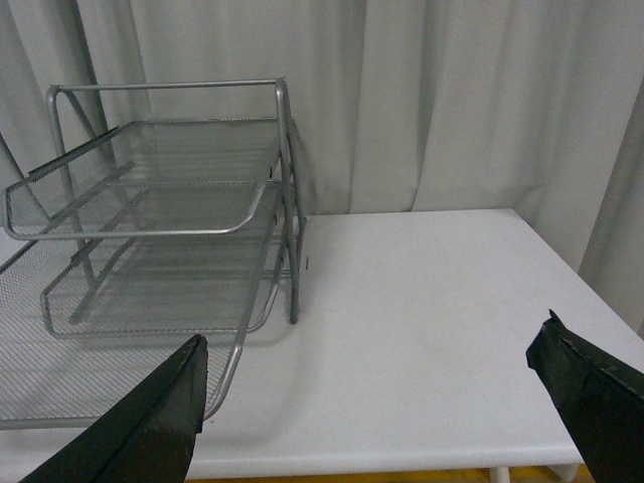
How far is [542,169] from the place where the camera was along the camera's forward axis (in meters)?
0.707

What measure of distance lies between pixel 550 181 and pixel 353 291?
430mm

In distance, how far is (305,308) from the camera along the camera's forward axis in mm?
523

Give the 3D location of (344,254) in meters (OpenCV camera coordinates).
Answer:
(0.035, 0.012, 0.633)

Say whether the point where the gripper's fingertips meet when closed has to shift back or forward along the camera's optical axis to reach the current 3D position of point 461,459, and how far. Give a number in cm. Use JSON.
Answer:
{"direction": "forward", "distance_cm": 25.0}

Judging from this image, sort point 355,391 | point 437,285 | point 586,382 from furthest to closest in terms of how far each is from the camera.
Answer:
1. point 437,285
2. point 355,391
3. point 586,382

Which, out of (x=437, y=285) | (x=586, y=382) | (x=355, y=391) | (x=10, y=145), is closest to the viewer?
(x=586, y=382)

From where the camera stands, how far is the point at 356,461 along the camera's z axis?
350 millimetres

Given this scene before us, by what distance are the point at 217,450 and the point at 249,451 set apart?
2.8cm

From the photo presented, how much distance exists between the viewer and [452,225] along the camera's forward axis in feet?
2.306

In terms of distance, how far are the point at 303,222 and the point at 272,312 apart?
224 millimetres

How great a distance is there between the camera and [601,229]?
69.0cm

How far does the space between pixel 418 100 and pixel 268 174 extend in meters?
0.326

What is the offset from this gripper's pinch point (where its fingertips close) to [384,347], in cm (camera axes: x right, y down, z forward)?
(6.4, 9.4, 36.2)

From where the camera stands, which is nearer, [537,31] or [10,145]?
[537,31]

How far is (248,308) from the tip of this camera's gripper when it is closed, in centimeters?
26.3

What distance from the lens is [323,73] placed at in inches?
24.04

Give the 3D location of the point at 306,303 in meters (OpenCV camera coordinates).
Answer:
(-0.021, 0.076, 0.533)

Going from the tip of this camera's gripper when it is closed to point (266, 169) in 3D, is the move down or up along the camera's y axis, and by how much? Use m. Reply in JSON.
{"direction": "up", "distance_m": 0.108}

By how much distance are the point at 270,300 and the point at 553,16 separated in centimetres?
57.5

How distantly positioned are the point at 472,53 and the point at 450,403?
0.495 m

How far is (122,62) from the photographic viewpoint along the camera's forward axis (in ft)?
1.946

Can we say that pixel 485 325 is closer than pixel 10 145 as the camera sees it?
Yes

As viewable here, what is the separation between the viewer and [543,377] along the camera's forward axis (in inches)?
3.86

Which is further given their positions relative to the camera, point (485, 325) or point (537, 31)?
point (537, 31)

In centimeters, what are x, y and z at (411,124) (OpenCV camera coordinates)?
(14.4, -19.9, 65.2)

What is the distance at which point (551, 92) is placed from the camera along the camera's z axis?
63.9 cm
